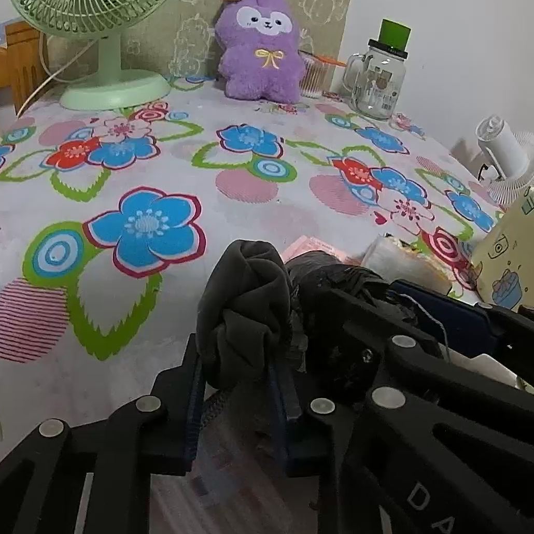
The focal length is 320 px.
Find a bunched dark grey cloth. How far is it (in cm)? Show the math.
Location: (247, 309)
Edges: (241, 240), (244, 381)
Size in the image = √((244 − 241)² + (381 − 240)²) = 141 px
True size ≈ 5.2 cm
Distance from the camera = focal length × true size ÷ size in the image = 320 × 5.2 ÷ 141 = 11.8 cm
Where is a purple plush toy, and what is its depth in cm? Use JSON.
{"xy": [262, 50], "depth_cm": 39.6}
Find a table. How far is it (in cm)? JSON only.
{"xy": [135, 366], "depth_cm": 14.6}
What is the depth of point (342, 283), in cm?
13.0
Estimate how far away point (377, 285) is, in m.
0.126
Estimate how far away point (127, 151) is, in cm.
29.0
